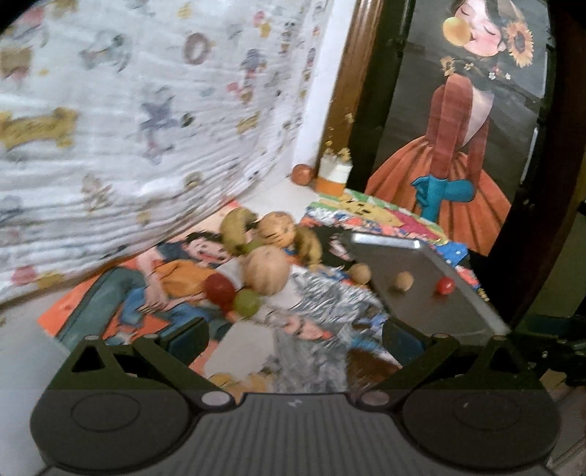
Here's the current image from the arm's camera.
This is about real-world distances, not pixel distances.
Q: How far apart, point to point, are the point at (312, 78) and the point at (461, 156)?
A: about 59.4 centimeters
Q: How far away from the viewer does the point at (461, 156) sit?
A: about 81.3 centimeters
Q: In terms of depth, which comes first from the camera: the point at (371, 258) or the point at (418, 244)?
A: the point at (371, 258)
Q: camera to the point at (309, 39) distance pls
A: about 45.2 centimeters
Q: depth of the point at (273, 366)
A: about 19.8 centimeters
Q: What distance is there between the point at (423, 253) and the point at (371, 258)?
A: about 14.6 centimeters
Q: does the point at (312, 78) exceed 100 centimeters in distance from the camera
A: no
